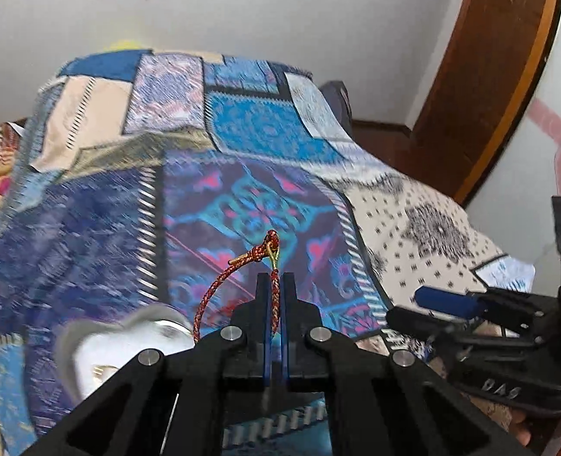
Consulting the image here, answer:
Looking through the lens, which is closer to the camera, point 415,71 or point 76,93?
point 76,93

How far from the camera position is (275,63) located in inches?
26.60

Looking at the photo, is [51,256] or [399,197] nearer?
[51,256]

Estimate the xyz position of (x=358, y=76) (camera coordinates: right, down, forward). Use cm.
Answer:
(52.4, -100.1, 150.9)

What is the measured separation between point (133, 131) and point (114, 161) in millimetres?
178

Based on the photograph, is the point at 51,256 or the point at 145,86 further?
the point at 145,86

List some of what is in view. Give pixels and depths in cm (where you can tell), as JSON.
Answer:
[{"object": "wooden door", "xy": [489, 57]}, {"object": "purple heart-shaped jewelry box", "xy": [121, 347], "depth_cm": 13.7}]

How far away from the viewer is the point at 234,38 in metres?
1.097

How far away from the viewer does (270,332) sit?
8.5cm

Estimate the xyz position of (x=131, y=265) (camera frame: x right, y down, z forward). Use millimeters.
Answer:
(-124, 32, 195)

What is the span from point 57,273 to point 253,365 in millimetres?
201

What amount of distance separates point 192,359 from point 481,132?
1.960 meters

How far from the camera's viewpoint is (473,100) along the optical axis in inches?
51.90

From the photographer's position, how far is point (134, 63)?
0.496 m

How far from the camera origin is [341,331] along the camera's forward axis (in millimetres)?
213

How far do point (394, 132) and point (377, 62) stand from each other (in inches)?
27.48

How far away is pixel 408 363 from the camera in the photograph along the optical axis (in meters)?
0.064

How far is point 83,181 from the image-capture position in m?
0.220
